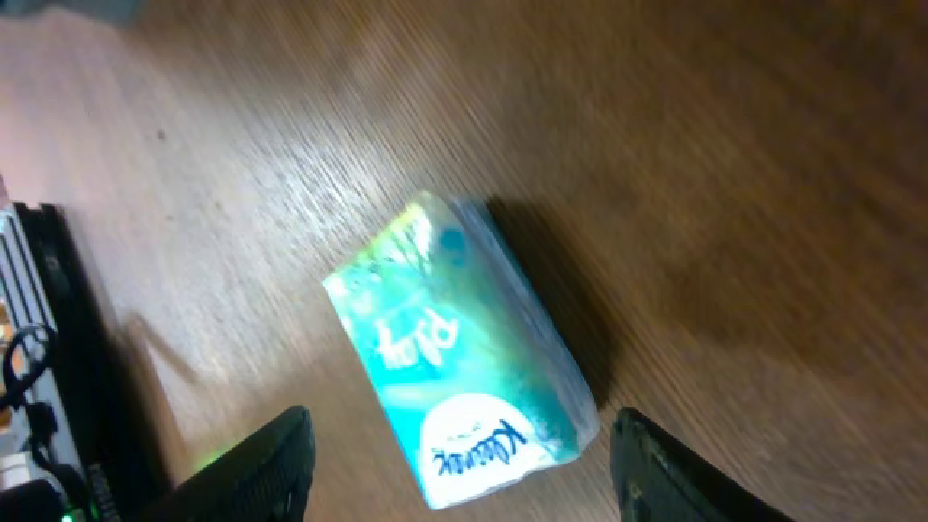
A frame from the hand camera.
what's the forward distance to the green packet at (485, 396) from the fingertips along the tool axis
2 centimetres

